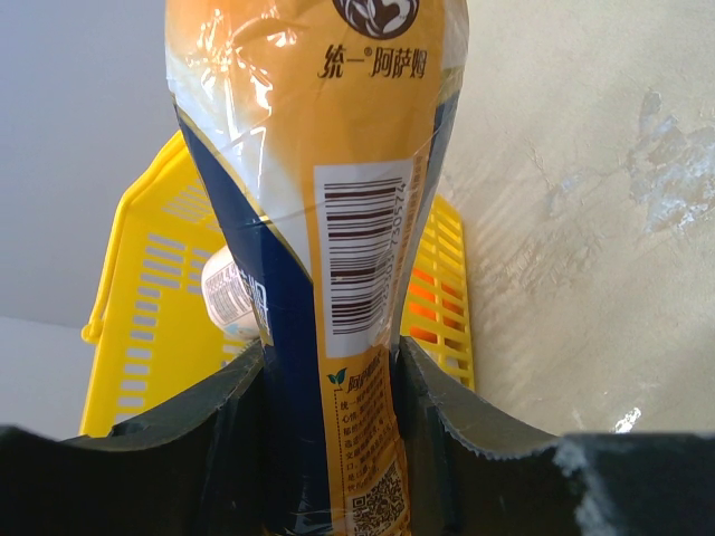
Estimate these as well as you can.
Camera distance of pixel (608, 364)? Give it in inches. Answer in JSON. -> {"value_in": 12}
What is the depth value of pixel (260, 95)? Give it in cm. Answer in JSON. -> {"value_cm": 6}
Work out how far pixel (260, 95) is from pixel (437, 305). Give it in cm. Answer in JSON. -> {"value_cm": 30}
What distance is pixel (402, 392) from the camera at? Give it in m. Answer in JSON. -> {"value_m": 0.09}
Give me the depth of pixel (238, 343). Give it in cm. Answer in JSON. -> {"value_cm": 49}
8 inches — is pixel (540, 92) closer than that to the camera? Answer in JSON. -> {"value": false}
